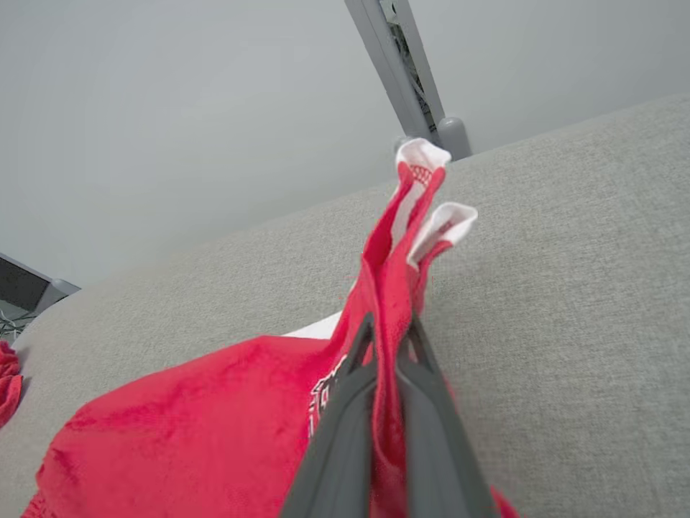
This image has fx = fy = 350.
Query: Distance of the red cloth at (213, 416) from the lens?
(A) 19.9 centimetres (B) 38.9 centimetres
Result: (A) 19.9 centimetres
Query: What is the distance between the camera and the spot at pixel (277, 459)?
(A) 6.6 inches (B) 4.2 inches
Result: (A) 6.6 inches
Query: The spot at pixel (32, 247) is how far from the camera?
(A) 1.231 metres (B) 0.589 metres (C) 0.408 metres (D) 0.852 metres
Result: (D) 0.852 metres
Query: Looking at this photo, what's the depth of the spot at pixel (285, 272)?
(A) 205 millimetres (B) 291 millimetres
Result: (B) 291 millimetres
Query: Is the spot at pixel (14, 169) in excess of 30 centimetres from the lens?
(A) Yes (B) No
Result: (A) Yes
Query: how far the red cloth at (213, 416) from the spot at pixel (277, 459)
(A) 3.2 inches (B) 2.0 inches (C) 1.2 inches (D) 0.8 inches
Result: (B) 2.0 inches
